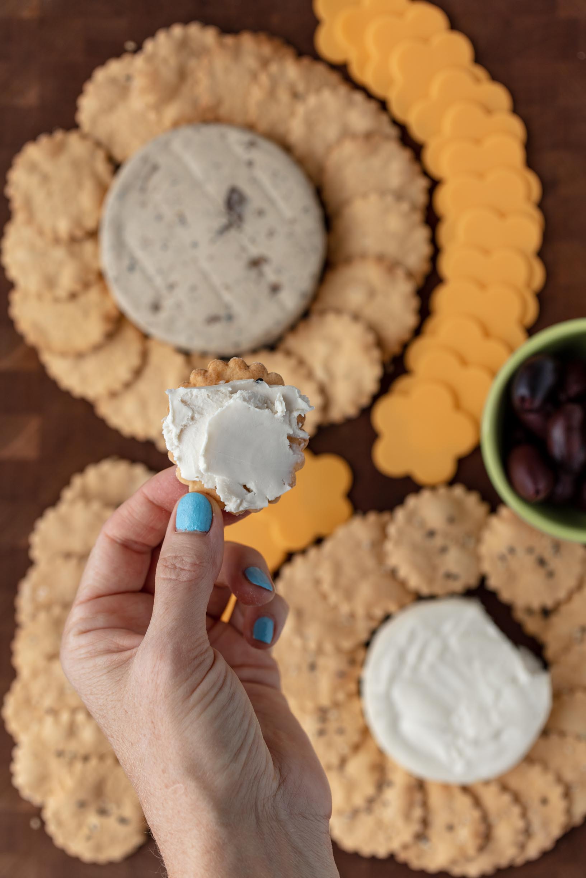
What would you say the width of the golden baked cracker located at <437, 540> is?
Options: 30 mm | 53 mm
53 mm
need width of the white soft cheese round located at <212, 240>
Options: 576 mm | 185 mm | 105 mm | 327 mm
105 mm
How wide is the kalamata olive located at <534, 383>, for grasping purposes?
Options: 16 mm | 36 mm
16 mm
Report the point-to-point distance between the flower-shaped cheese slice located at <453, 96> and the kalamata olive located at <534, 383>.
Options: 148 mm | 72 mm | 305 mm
148 mm
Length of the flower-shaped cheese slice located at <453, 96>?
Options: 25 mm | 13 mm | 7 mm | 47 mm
47 mm
